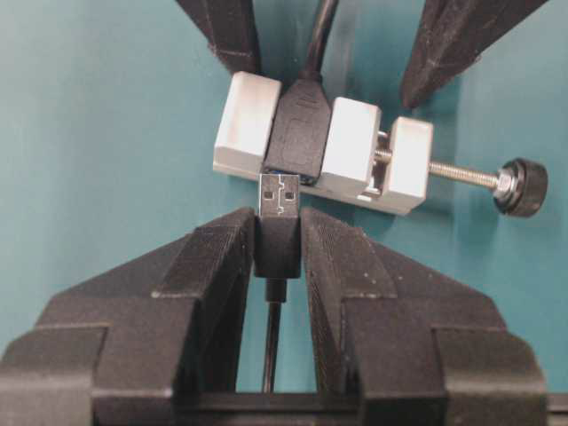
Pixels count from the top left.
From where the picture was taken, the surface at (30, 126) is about 18 cm away.
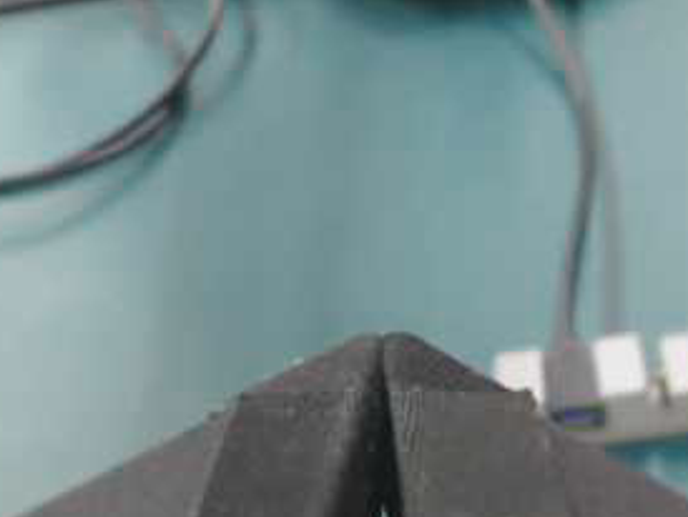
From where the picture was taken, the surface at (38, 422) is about 57 cm away.
